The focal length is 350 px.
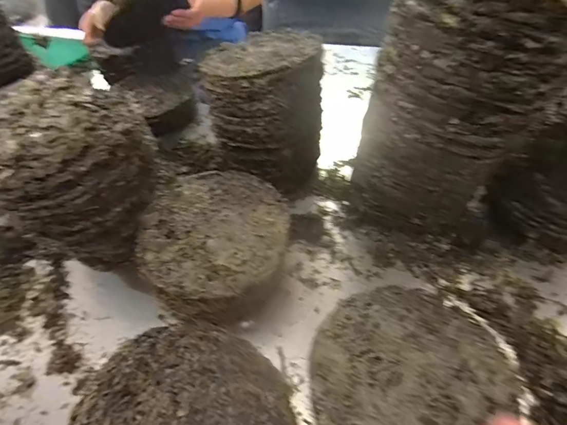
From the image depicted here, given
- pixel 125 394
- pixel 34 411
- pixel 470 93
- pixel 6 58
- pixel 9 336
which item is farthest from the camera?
pixel 6 58

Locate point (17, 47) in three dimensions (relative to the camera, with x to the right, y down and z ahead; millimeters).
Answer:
(-602, -373, 790)

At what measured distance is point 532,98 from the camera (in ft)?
1.152

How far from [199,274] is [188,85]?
552 mm

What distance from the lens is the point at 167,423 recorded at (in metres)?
0.288

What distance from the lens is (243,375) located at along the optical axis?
356mm

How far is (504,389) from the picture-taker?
0.344m

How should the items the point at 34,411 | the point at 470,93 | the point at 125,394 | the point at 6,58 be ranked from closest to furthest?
the point at 125,394
the point at 470,93
the point at 34,411
the point at 6,58

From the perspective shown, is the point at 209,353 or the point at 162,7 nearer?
the point at 209,353

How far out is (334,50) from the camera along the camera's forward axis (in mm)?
1034

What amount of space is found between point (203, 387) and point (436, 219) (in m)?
0.420

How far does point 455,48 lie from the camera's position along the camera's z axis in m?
0.335

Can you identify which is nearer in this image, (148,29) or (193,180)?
(193,180)

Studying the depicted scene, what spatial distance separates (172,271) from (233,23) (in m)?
1.000

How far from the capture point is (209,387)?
329 mm

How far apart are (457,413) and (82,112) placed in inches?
20.38

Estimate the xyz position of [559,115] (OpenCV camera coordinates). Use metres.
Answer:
(0.383, -0.135, 0.484)

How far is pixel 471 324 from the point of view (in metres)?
0.388

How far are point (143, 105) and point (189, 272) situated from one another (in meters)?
0.538

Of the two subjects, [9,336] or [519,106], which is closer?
[519,106]

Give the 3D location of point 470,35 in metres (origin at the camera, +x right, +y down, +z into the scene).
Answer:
(0.173, -0.164, 0.323)

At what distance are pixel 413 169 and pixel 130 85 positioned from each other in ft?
2.406

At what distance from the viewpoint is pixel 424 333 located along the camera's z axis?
38.5 centimetres
